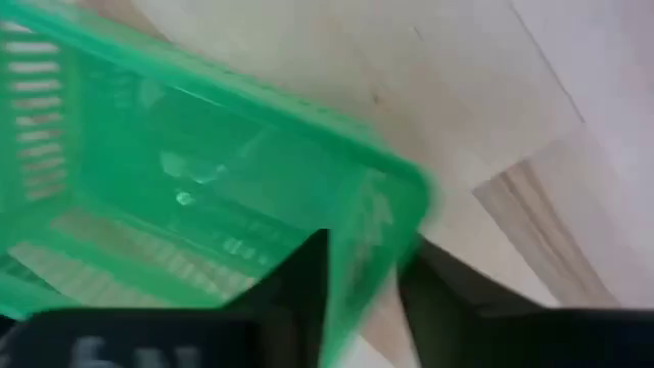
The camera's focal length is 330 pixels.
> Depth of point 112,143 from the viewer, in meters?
Estimated at 0.156 m.
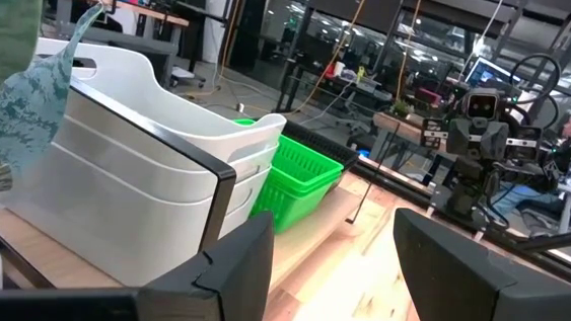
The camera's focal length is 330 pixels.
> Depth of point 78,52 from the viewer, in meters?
Estimated at 0.306 m.
